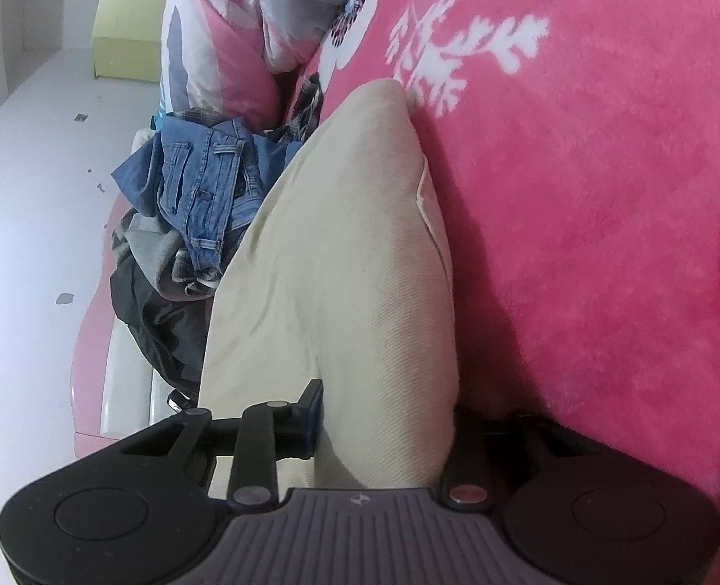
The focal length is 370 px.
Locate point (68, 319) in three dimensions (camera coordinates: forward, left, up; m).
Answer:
(1.186, 1.217, -0.106)

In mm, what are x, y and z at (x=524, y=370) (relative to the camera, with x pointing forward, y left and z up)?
(91, -45, -21)

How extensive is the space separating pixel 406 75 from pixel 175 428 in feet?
0.647

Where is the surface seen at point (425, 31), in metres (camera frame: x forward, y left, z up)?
(0.170, -0.037, 0.149)

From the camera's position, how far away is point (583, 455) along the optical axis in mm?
66

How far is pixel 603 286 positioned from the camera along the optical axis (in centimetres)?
7.2

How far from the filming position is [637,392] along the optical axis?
2.35 inches

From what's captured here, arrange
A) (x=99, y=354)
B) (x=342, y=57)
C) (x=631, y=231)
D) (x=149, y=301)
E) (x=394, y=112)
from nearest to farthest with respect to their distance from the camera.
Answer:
(x=631, y=231) → (x=394, y=112) → (x=342, y=57) → (x=149, y=301) → (x=99, y=354)

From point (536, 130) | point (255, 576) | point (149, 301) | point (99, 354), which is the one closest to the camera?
point (255, 576)

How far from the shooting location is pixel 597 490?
0.157 ft

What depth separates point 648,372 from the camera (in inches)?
2.29

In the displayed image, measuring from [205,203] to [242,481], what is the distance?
0.541 meters

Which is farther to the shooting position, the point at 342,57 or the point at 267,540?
the point at 342,57

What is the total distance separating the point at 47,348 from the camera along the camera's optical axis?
1087 millimetres

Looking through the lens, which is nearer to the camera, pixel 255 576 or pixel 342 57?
pixel 255 576

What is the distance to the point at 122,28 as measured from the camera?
4.824 feet

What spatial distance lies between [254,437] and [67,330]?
161.1 centimetres

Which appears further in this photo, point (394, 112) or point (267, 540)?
point (394, 112)

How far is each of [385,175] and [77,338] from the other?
158.3cm

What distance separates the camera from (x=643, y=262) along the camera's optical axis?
0.063 m

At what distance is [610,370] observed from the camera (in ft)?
0.221

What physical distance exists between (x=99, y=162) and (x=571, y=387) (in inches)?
87.63

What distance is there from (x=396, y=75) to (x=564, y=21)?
12.6 cm
